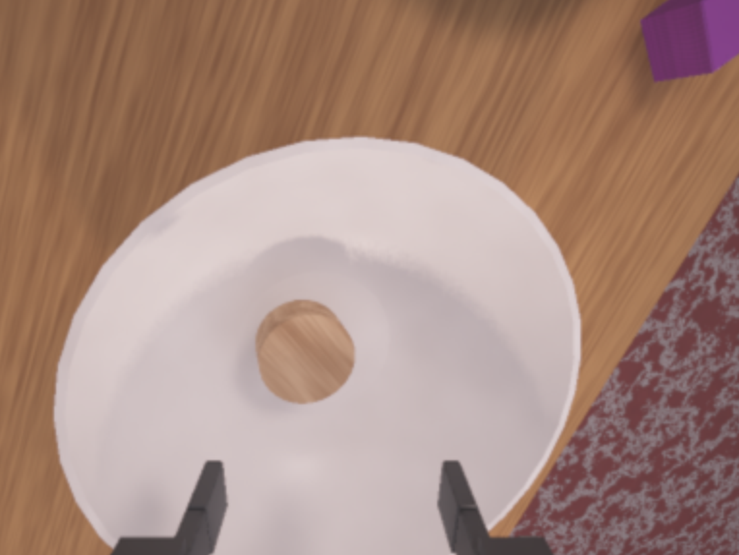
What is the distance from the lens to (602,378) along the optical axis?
11.69 inches

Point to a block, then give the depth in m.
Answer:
[707,24], 0.211 m

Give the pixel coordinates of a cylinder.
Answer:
(304, 352)

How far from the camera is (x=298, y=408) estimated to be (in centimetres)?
22.7

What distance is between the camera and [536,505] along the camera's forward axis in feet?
5.662

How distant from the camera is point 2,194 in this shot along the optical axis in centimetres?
16.6

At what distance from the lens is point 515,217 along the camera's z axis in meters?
0.162

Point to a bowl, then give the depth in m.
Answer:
[358,457], 0.231 m

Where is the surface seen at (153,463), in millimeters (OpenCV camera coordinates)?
(-92, 79, 171)

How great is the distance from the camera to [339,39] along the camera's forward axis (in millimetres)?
193

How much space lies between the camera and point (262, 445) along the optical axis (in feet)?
0.712

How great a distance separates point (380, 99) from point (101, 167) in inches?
4.75

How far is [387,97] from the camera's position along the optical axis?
0.675 feet

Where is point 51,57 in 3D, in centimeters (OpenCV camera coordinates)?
(-11.8, -8.0, 16.2)
